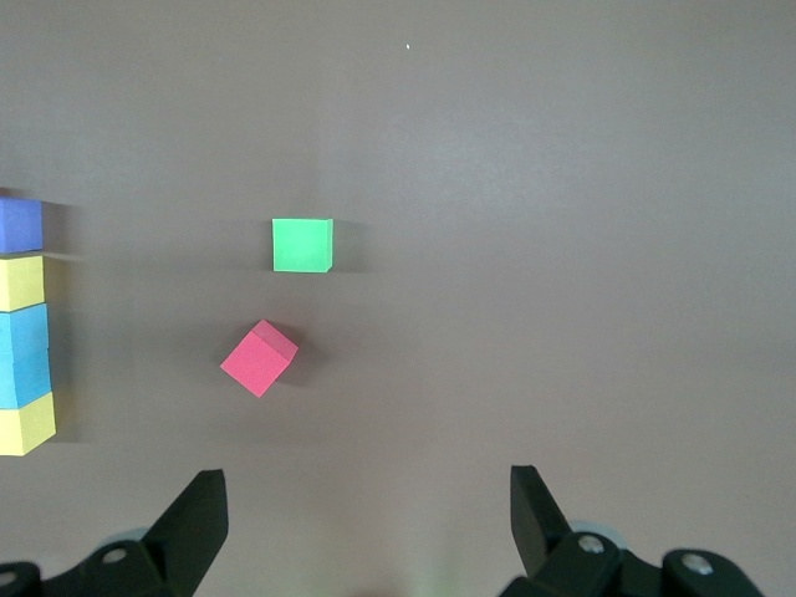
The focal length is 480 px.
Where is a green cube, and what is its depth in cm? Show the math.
Pixel: (302, 241)
Edge pixels: (274, 245), (332, 245)
Size in pixels = 332 - 274 = 58 px
True size ≈ 6.6 cm
Distance = focal length * true size / size in pixels = 480 * 6.6 / 58 = 54.6 cm
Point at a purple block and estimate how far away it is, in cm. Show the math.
Pixel: (20, 214)
Edge pixels: (21, 199), (21, 251)
Size in pixels = 251 - 199 = 52 px
True size ≈ 6.1 cm
Distance = focal length * true size / size in pixels = 480 * 6.1 / 52 = 56.3 cm
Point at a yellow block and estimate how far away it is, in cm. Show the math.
Pixel: (20, 273)
Edge pixels: (20, 258), (22, 308)
Size in pixels = sqrt((22 - 20)^2 + (308 - 258)^2) = 50 px
True size ≈ 5.9 cm
Distance = focal length * true size / size in pixels = 480 * 5.9 / 50 = 56.6 cm
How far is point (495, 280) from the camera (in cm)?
61.9
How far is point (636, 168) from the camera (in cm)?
59.6
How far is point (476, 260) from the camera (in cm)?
61.3
